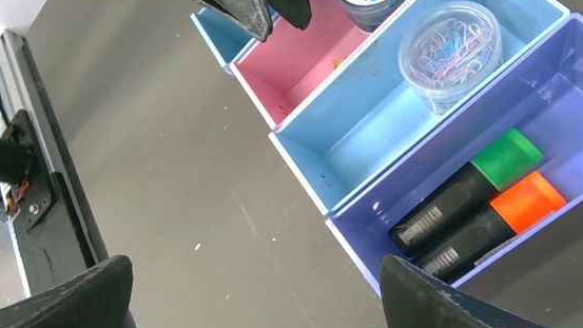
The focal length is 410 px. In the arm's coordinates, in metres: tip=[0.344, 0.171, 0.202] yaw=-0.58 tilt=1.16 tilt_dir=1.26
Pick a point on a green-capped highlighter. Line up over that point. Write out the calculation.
Green-capped highlighter: at (510, 158)
Going straight down, the gripper lands at: (390, 282)
Offset right in the picture ≈ 0.087 m
Offset up in the picture ≈ 0.074 m
Picture right, in the arm's axes = (cos(yaw), sin(yaw)) = (cos(-0.58), sin(-0.58)) = (0.836, -0.548)
Picture up, in the arm's axes = (-sin(yaw), cos(yaw)) = (0.548, 0.836)
Move = offset right × picture right + offset up × picture up = 0.087 × (0.836, -0.548) + 0.074 × (0.548, 0.836) = (0.113, 0.014) m
New position = tip + move = (0.344, 0.171) + (0.113, 0.014) = (0.457, 0.185) m
Distance to move = √(0.113² + 0.014²) = 0.114 m
Lined up before moving (within 0.02 m)? 0.114 ≥ 0.02, so no
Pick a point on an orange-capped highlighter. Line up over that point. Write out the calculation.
Orange-capped highlighter: at (531, 198)
Going straight down, the gripper lands at: (390, 282)
Offset right in the picture ≈ 0.096 m
Offset up in the picture ≈ 0.047 m
Picture right, in the arm's axes = (cos(yaw), sin(yaw)) = (cos(-0.58), sin(-0.58)) = (0.836, -0.548)
Picture up, in the arm's axes = (-sin(yaw), cos(yaw)) = (0.548, 0.836)
Move = offset right × picture right + offset up × picture up = 0.096 × (0.836, -0.548) + 0.047 × (0.548, 0.836) = (0.106, -0.013) m
New position = tip + move = (0.344, 0.171) + (0.106, -0.013) = (0.450, 0.158) m
Distance to move = √(0.106² + (-0.013)²) = 0.107 m
Lined up before moving (within 0.02 m)? 0.107 ≥ 0.02, so no
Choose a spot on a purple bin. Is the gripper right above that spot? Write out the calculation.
Purple bin: at (547, 96)
Going straight down, the gripper lands at: (390, 282)
Offset right in the picture ≈ 0.112 m
Offset up in the picture ≈ 0.115 m
Picture right, in the arm's axes = (cos(yaw), sin(yaw)) = (cos(-0.58), sin(-0.58)) = (0.836, -0.548)
Picture up, in the arm's axes = (-sin(yaw), cos(yaw)) = (0.548, 0.836)
Move = offset right × picture right + offset up × picture up = 0.112 × (0.836, -0.548) + 0.115 × (0.548, 0.836) = (0.157, 0.035) m
New position = tip + move = (0.344, 0.171) + (0.157, 0.035) = (0.501, 0.206) m
Distance to move = √(0.157² + 0.035²) = 0.161 m
Lined up (within 0.02 m)? 0.161 ≥ 0.02, so no
